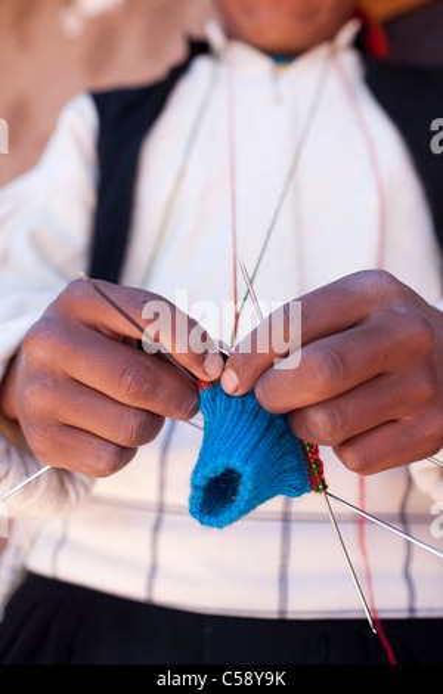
[INFO] range to the shirt collar at (266, 59): 82.2 cm
